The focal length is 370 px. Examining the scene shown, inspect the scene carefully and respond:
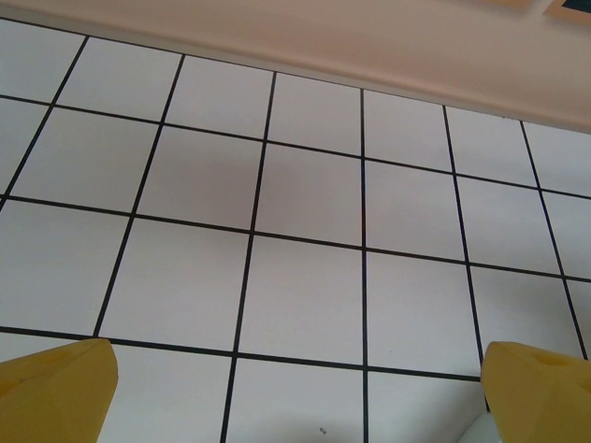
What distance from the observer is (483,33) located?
388 millimetres

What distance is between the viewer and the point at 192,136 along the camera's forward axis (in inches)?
13.81

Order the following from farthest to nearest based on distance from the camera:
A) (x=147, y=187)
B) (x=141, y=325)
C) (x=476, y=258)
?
(x=476, y=258) → (x=147, y=187) → (x=141, y=325)

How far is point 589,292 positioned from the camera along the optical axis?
0.349m

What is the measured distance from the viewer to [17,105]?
1.095 feet

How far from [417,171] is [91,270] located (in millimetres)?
312

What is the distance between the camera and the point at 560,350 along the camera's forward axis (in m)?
0.317

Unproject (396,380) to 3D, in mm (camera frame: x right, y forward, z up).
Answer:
(77, 281, -122)

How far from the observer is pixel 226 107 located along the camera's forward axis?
37.5 centimetres

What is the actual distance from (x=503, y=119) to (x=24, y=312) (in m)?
0.512

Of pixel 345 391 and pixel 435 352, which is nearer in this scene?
pixel 345 391

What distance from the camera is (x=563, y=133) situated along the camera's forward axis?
17.64 inches

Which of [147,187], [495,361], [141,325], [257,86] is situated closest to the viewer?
[495,361]

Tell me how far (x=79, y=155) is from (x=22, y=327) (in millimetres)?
148

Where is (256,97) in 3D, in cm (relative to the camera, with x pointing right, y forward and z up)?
(-4.1, 38.8, 13.0)

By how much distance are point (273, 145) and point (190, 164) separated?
82 millimetres

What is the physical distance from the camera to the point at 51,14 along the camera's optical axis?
1.306 ft

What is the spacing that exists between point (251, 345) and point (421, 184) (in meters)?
0.228

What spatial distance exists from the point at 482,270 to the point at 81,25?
1.578ft

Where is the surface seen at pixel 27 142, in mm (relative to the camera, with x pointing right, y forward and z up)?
(-233, 318, 69)

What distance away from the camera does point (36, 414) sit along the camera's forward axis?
6.6 cm

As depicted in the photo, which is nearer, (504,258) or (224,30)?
(504,258)

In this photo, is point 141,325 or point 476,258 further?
point 476,258
